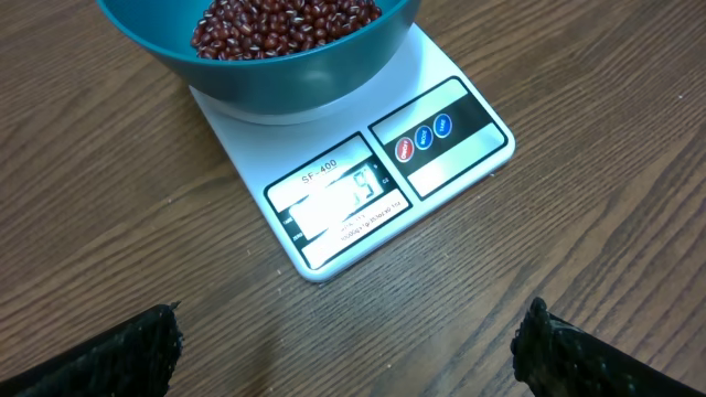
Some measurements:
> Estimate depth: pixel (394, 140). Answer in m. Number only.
0.215
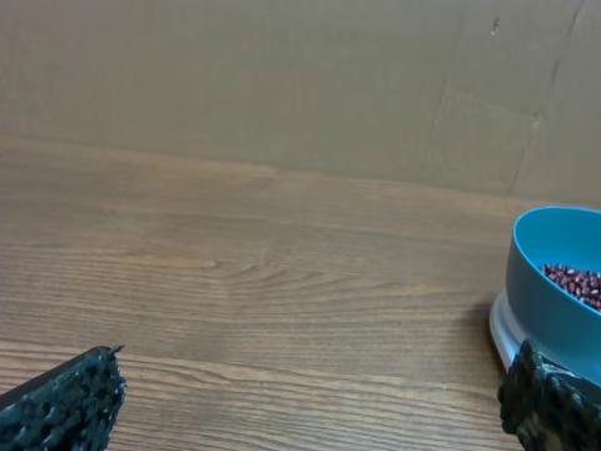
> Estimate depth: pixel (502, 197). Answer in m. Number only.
0.602
